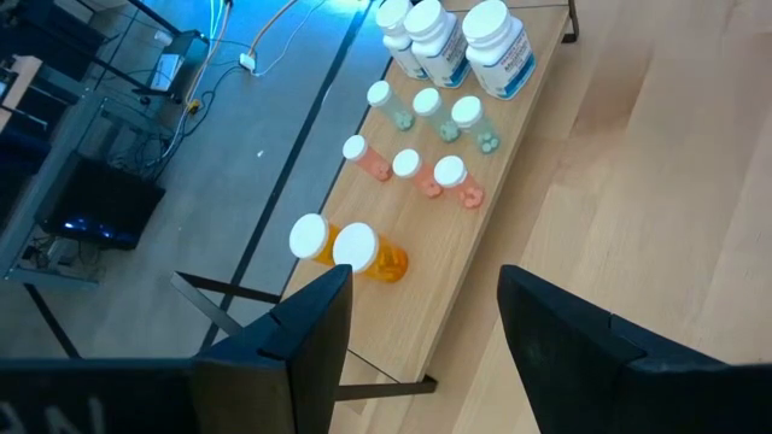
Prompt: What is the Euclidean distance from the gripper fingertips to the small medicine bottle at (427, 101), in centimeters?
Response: 28.4 cm.

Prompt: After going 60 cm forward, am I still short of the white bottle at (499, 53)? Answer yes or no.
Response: No.

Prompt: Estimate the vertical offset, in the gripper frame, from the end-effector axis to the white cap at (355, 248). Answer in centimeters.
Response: Down 8.4 cm.

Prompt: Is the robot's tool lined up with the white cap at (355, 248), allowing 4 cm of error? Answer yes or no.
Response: No.

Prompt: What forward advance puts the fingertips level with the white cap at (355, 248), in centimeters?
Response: 21.5 cm.

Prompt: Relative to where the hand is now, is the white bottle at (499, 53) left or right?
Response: Right.

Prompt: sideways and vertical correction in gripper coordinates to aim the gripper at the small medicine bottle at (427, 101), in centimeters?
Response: Right 2.4 cm, then up 3.6 cm.

